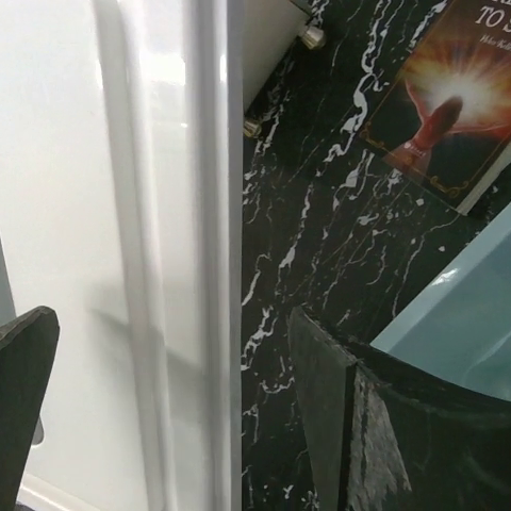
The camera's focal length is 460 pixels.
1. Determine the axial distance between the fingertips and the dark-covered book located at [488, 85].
The dark-covered book located at [488, 85] lies ahead of the gripper tips, along the gripper axis, by 26 cm.
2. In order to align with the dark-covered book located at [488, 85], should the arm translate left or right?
To reach the dark-covered book located at [488, 85], the hand has to go right.
